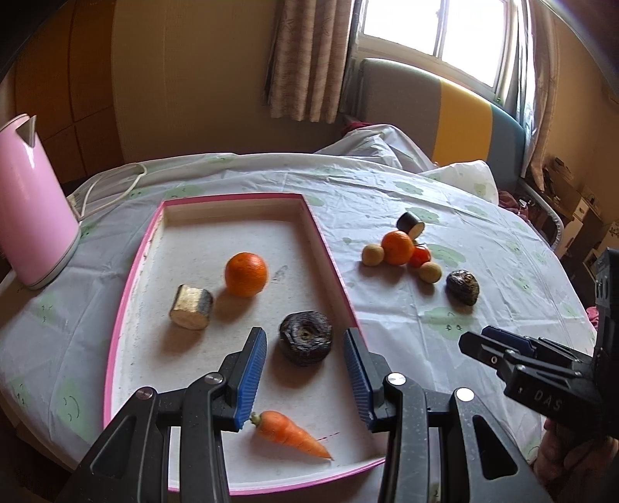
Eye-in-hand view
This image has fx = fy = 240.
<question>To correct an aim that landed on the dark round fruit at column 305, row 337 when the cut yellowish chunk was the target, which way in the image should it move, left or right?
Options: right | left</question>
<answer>left</answer>
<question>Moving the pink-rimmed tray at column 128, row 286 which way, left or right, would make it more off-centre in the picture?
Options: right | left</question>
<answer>left</answer>
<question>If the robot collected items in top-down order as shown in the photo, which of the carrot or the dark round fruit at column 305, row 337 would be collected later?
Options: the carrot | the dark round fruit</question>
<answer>the carrot</answer>
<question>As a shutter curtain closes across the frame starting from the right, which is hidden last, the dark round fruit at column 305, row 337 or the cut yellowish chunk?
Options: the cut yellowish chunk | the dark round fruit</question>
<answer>the cut yellowish chunk</answer>
